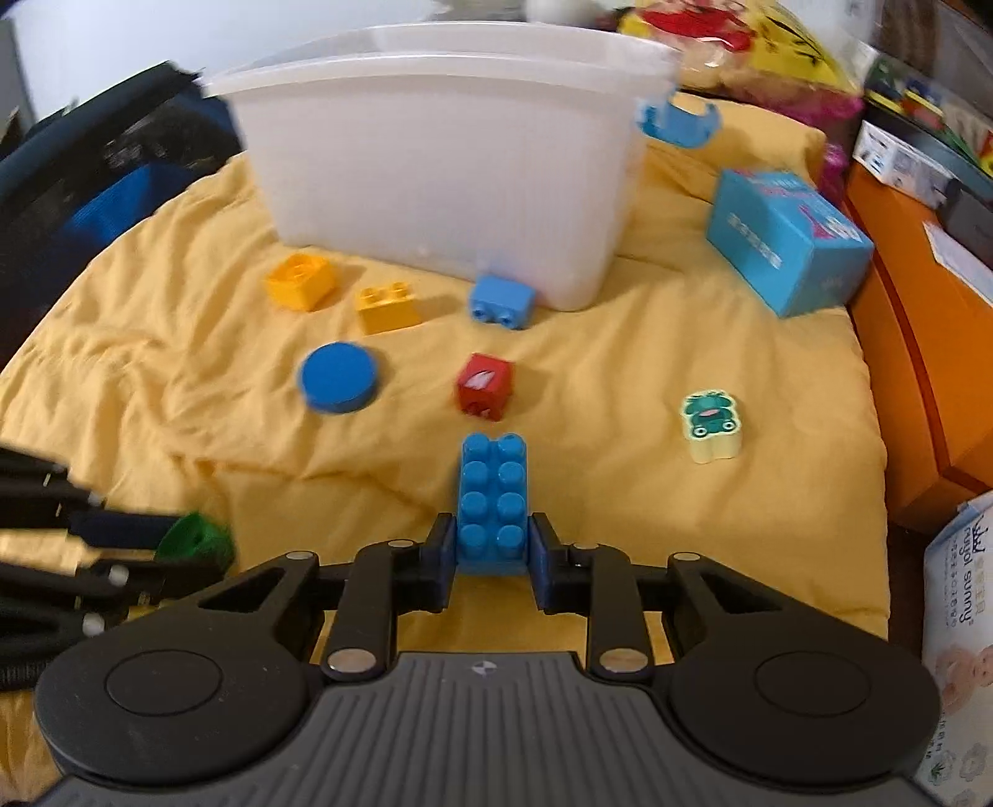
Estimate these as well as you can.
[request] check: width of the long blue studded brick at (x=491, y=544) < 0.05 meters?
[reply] yes
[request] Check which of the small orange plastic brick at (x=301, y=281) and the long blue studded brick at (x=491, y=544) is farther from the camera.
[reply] the small orange plastic brick
